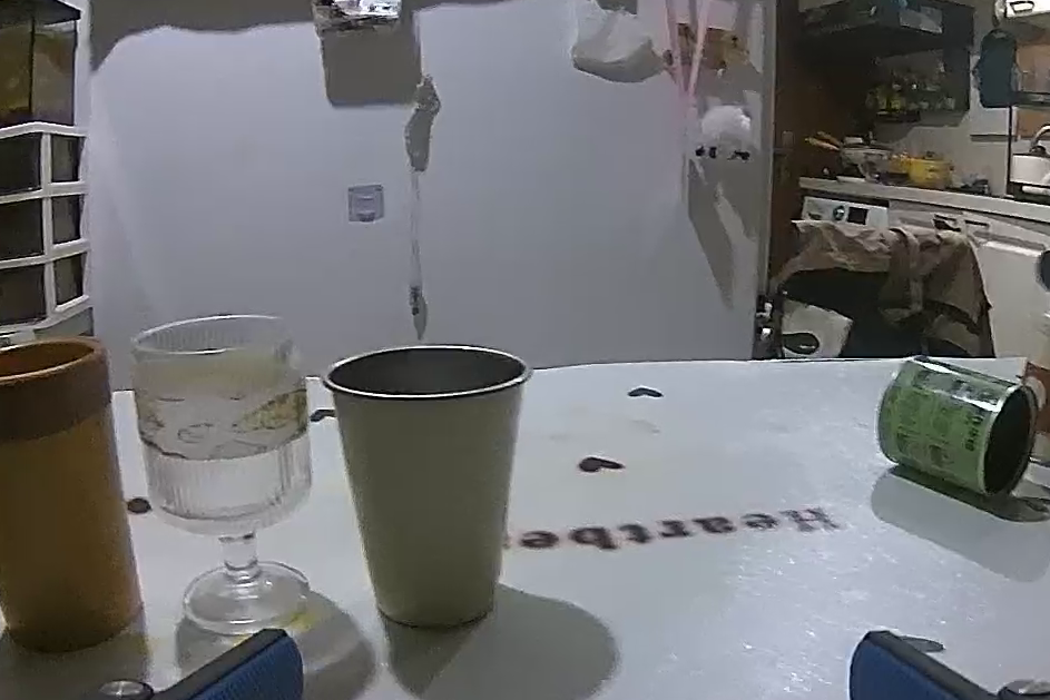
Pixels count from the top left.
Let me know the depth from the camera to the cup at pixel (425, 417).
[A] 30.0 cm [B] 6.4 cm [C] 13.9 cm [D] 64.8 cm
A
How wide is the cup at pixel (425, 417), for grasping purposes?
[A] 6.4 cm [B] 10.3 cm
A
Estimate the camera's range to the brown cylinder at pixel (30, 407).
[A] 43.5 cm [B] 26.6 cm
B
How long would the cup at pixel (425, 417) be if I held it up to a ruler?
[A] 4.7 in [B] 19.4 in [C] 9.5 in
A
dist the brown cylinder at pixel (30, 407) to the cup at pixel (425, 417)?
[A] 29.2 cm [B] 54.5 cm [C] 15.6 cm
C
